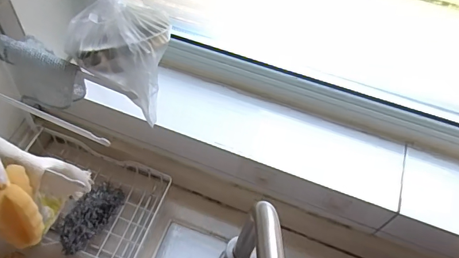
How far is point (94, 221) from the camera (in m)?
0.58
